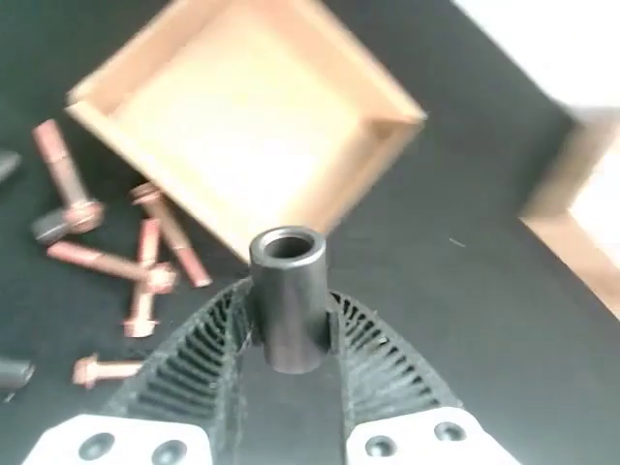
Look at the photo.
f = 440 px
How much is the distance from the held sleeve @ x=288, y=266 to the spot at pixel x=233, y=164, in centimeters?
21.4 centimeters
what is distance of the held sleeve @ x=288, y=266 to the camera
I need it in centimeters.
10.8 centimeters
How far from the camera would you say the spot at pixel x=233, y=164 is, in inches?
12.2 inches
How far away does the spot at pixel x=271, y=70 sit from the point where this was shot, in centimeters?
32.1 centimeters
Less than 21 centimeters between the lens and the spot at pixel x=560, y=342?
No
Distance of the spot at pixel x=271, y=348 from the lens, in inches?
4.9 inches
